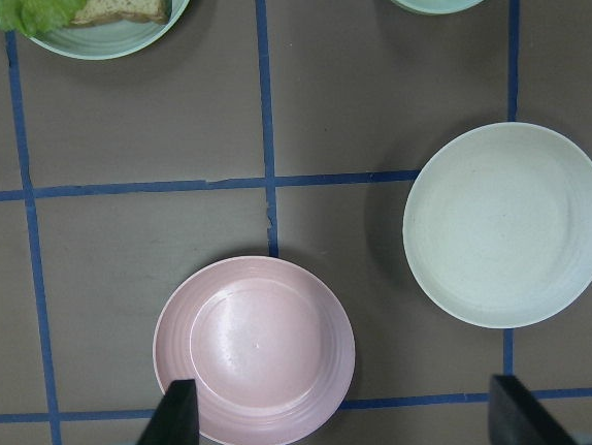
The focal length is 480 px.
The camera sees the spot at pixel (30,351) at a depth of 0.508 m.
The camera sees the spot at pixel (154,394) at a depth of 0.516 m.
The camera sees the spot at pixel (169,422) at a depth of 0.123 m.
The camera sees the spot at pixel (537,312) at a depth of 0.475 m.
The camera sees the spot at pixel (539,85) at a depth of 0.462 m.
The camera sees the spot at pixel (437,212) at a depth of 0.474 m.
